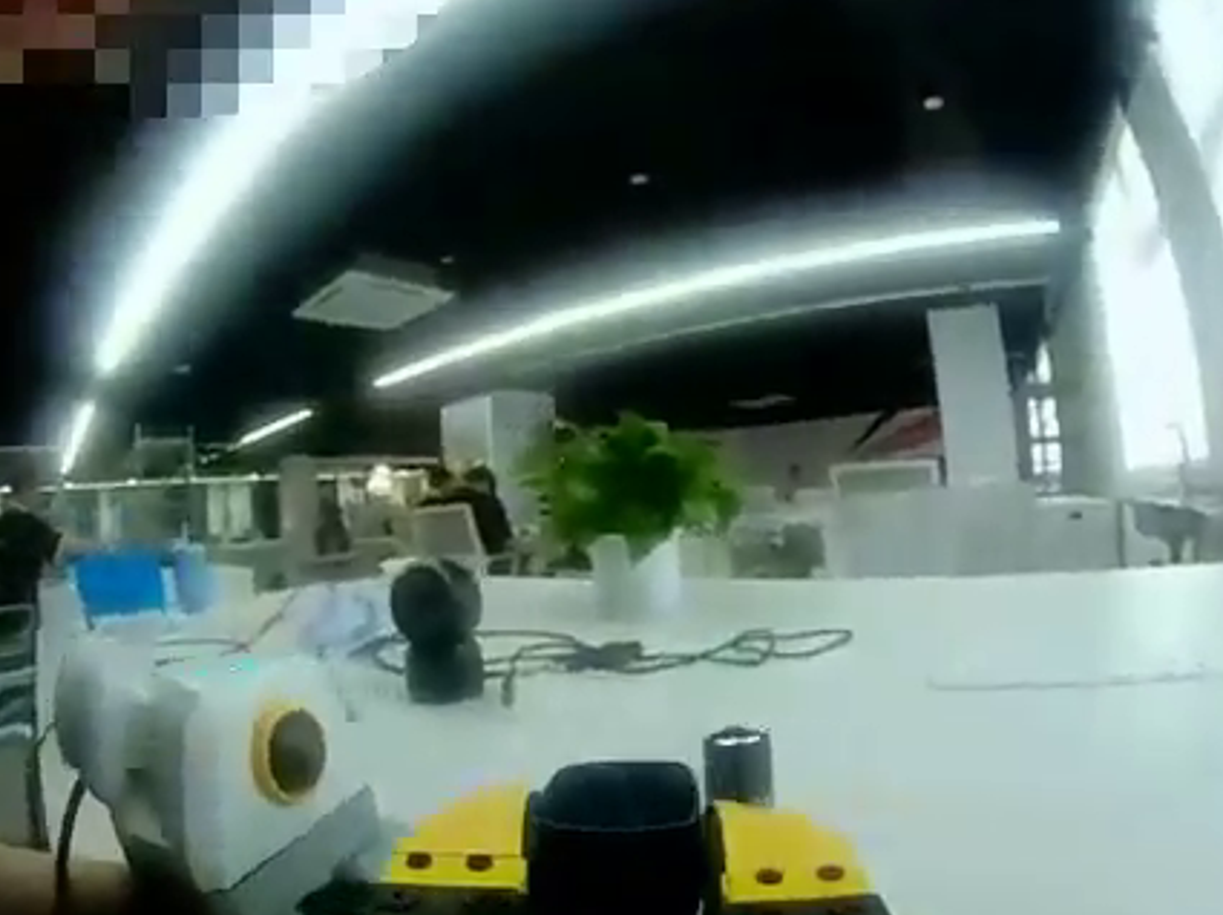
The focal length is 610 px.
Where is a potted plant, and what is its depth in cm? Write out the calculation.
Location: (625, 484)
Opposite edges: (564, 548), (715, 452)
Size in pixels = √((715 - 564)² + (548 - 452)²) = 179 px
Real size ≈ 26.7 cm
Depth = focal length × real size / size in pixels = 610 × 26.7 / 179 = 91.0 cm
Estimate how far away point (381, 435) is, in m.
4.914
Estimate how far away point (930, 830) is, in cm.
26.7
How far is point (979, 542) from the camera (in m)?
1.271
